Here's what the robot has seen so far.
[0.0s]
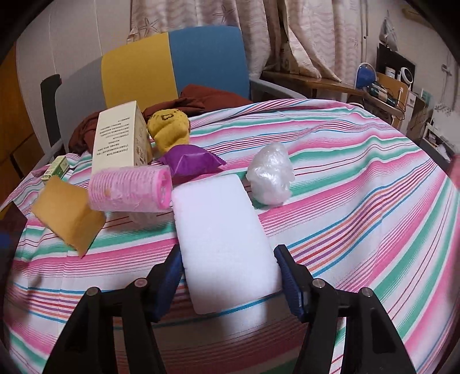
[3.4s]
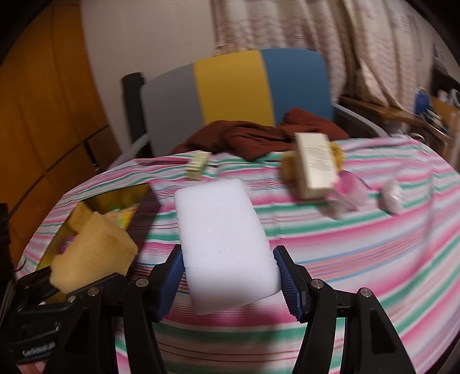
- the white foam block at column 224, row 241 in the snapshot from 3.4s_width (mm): 55
